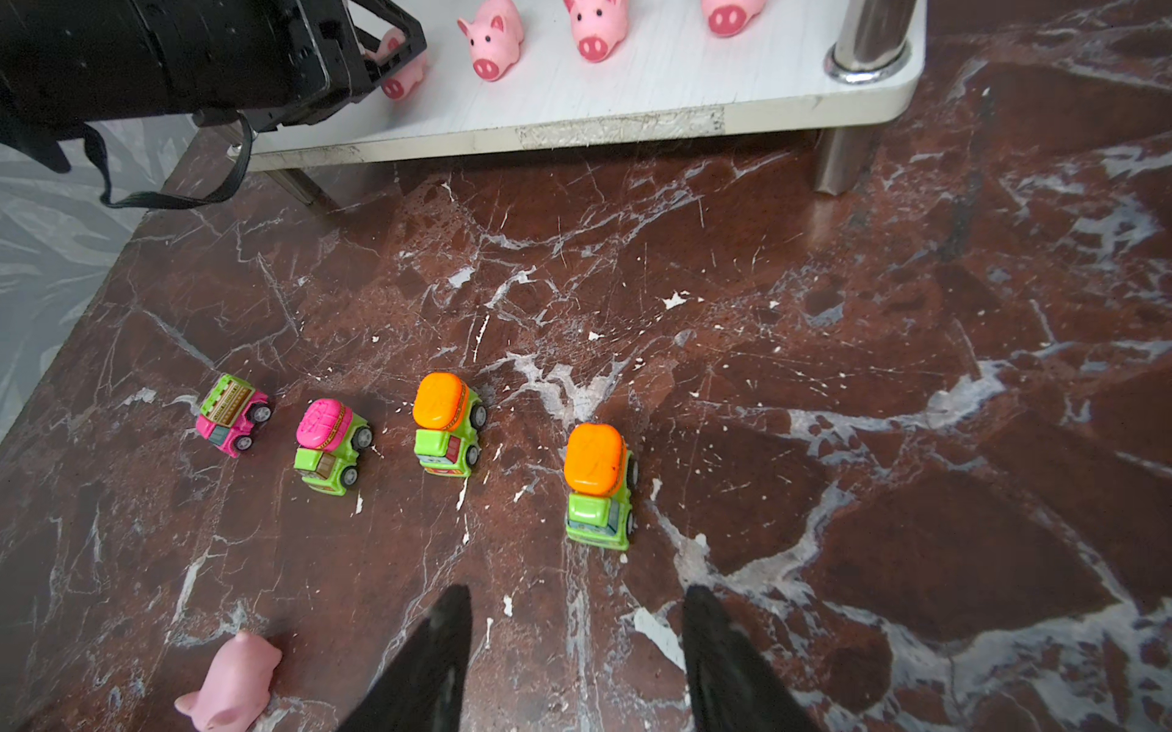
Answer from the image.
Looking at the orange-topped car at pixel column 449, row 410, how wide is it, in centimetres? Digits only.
3.6
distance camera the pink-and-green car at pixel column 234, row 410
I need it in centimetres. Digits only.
29.7
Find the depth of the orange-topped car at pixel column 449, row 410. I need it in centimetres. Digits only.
22.2
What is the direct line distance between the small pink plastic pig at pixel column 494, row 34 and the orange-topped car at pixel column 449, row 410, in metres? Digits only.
0.211
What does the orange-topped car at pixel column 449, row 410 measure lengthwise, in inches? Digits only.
2.1
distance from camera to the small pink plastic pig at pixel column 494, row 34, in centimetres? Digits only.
24.8
